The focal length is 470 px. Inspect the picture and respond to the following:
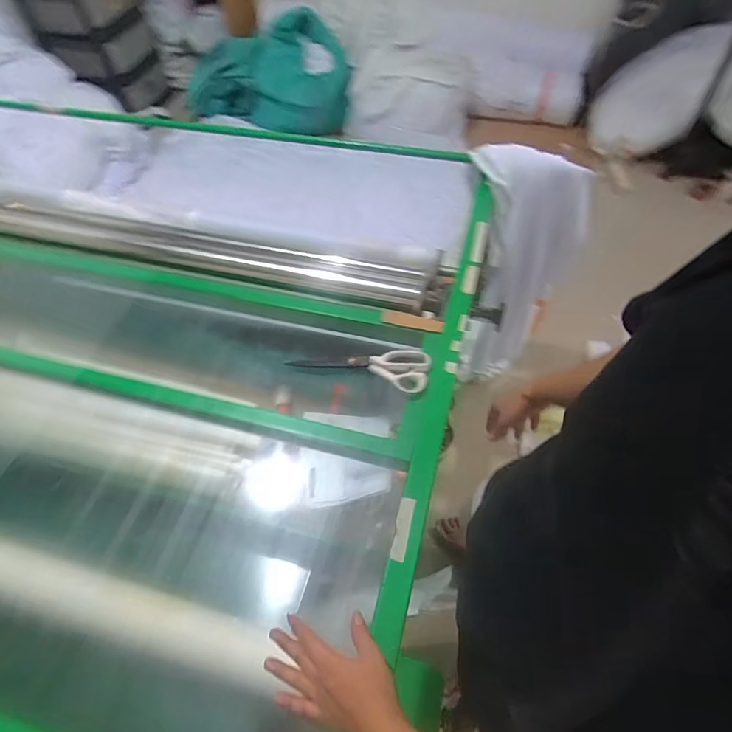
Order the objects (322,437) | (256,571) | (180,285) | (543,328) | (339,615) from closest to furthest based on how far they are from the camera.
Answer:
(322,437)
(180,285)
(339,615)
(256,571)
(543,328)

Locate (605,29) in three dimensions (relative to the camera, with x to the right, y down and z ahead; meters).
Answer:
(1.141, -1.604, 2.222)

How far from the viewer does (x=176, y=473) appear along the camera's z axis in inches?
41.46

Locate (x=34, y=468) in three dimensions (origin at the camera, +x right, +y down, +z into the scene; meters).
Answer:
(-1.059, 0.329, 1.489)

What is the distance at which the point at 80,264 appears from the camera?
39.84 inches

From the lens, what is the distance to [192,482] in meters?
1.05

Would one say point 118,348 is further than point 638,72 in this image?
No

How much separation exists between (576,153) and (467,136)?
1.900ft

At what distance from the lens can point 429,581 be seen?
1019mm

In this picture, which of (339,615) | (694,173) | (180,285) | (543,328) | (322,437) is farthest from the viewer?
(694,173)

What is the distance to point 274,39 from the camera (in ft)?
7.45

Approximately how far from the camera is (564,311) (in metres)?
2.00

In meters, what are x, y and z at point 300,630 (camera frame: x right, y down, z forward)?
(-0.081, 0.330, 0.582)

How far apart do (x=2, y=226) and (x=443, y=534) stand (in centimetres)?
139.0

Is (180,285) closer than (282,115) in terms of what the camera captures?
Yes

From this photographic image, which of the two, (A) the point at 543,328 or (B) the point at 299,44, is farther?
(B) the point at 299,44

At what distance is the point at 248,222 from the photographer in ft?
9.01

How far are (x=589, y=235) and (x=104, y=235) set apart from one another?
1197 mm

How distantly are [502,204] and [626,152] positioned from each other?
1.66 metres

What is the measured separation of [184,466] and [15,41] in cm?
217.3

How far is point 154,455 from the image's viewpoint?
41.70 inches

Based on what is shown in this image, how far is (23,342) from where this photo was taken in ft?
3.83

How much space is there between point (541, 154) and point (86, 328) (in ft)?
3.76
